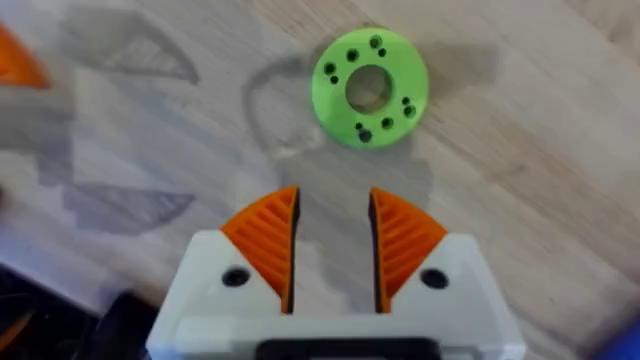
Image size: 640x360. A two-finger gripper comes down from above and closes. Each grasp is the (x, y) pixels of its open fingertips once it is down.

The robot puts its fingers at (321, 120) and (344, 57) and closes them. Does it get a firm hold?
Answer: No

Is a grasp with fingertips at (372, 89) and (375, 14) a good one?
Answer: Yes

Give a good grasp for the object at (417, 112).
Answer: [[344, 154], [366, 93]]

